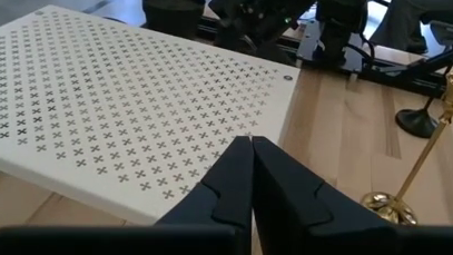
How far to the side of the end effector does the rack at 84,100 lie? -> 12.4 cm left.
How far away along the pointing direction is the rack at 84,100 from the gripper fingertips? -> 18.4 cm.
